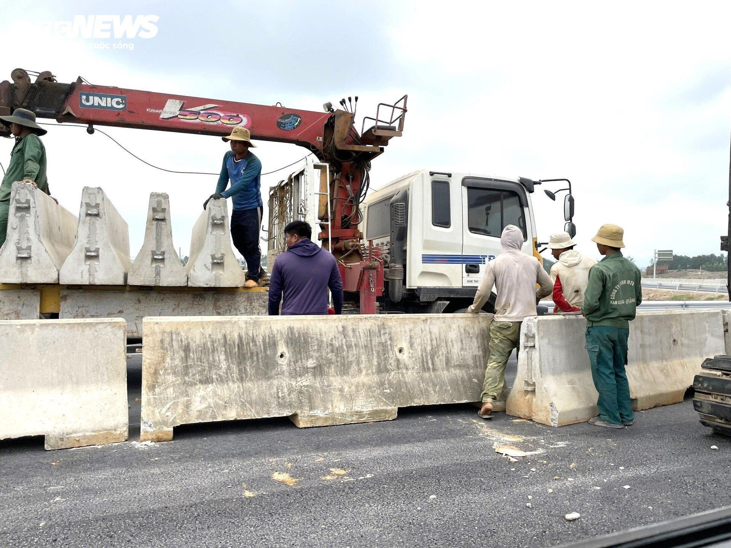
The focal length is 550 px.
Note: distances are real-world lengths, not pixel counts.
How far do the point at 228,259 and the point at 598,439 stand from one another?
3.85 metres

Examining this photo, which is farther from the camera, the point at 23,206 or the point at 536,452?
the point at 23,206

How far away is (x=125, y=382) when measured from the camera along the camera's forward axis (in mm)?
4309

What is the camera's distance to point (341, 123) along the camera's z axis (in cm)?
789

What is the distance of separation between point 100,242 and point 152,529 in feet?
10.9

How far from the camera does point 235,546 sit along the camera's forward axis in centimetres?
256

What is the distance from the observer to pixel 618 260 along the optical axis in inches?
202

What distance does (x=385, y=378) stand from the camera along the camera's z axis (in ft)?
16.4

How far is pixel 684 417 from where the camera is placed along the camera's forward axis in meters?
5.37

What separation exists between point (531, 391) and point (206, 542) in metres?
3.33

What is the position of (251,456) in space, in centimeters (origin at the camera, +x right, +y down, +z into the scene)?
(-80, 128, 385)

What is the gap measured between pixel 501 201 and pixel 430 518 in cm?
614

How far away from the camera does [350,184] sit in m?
8.23

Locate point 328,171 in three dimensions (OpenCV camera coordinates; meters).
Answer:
(-0.52, -1.43, 7.69)

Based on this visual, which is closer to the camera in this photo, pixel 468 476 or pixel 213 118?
pixel 468 476

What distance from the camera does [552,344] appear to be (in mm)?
5125

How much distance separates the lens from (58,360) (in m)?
4.08

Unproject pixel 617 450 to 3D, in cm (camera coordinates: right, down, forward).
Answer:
(192, 134, 418)

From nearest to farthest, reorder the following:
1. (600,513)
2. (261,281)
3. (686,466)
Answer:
(600,513) → (686,466) → (261,281)

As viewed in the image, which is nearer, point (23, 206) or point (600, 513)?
point (600, 513)

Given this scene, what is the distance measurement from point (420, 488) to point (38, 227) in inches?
163

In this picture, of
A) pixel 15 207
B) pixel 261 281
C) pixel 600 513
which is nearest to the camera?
pixel 600 513

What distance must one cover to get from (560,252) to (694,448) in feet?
8.83
